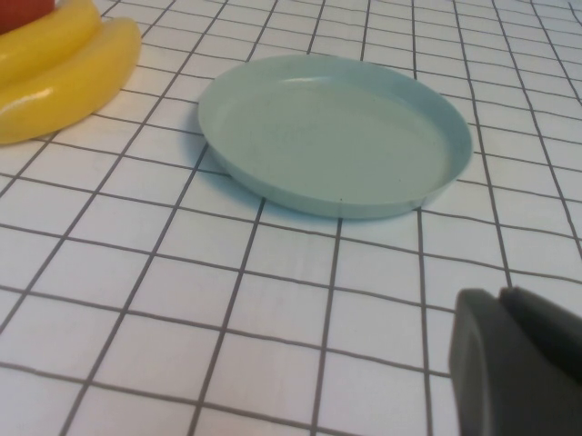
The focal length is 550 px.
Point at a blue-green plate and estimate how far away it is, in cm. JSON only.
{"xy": [332, 137], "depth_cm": 40.5}
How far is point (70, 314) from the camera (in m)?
0.27
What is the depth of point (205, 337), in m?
0.27
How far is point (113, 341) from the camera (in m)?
0.26
